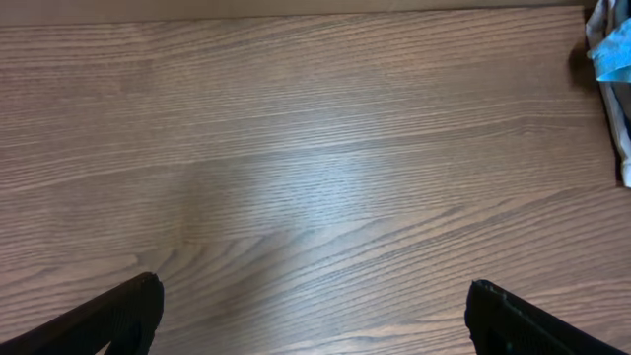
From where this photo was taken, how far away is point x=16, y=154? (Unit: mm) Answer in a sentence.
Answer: The distance between the lens and point x=16, y=154 is 324 millimeters.
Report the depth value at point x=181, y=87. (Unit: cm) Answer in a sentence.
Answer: Point x=181, y=87 lies at roughly 35.7 centimeters from the camera.
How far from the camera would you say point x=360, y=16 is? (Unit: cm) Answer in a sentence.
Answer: Along the camera's viewing axis, point x=360, y=16 is 40.0 centimeters out.
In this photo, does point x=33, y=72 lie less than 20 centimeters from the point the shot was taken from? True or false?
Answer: False
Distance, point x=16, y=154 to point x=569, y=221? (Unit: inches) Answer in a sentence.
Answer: The actual distance between point x=16, y=154 and point x=569, y=221 is close to 25.5 inches.
